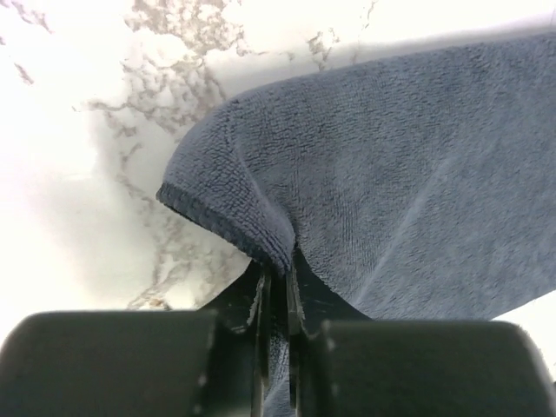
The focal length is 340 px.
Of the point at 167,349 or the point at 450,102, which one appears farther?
the point at 450,102

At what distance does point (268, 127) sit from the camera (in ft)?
0.380

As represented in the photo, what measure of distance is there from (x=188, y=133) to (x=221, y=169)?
17 millimetres

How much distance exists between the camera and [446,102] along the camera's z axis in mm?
140

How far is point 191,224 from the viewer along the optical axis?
13.3cm

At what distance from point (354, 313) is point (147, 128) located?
0.283ft

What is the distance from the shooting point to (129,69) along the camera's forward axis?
0.337ft

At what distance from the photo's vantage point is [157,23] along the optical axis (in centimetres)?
10.1

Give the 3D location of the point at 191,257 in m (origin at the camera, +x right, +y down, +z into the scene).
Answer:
(-0.037, 0.020, 0.139)

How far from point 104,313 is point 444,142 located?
0.150 metres

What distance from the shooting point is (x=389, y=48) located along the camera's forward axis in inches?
5.20

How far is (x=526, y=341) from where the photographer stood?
3.2cm

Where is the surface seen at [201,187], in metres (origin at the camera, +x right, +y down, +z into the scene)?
(-0.025, -0.007, 0.105)

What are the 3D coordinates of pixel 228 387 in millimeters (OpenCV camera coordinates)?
(-8, 27, 52)

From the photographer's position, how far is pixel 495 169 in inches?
6.73

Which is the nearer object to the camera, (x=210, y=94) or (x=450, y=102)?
(x=210, y=94)

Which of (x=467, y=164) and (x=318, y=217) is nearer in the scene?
(x=318, y=217)

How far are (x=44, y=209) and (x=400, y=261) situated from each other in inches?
6.01

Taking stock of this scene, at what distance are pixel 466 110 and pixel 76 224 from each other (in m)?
0.161

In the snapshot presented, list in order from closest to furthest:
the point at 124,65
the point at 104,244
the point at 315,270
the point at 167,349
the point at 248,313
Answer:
1. the point at 167,349
2. the point at 248,313
3. the point at 124,65
4. the point at 104,244
5. the point at 315,270

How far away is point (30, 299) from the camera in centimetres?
12.2

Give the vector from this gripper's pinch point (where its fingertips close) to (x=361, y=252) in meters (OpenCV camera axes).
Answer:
(0.038, 0.001, 0.007)

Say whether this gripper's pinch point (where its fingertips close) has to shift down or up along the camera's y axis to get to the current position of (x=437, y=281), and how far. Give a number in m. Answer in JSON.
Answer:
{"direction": "down", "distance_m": 0.022}

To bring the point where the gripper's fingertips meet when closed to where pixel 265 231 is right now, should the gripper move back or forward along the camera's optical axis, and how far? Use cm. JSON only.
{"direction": "back", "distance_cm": 3.5}

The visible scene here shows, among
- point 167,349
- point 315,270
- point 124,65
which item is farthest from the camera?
point 315,270

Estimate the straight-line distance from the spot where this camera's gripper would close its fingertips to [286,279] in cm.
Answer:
3.6

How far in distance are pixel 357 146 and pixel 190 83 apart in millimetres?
65
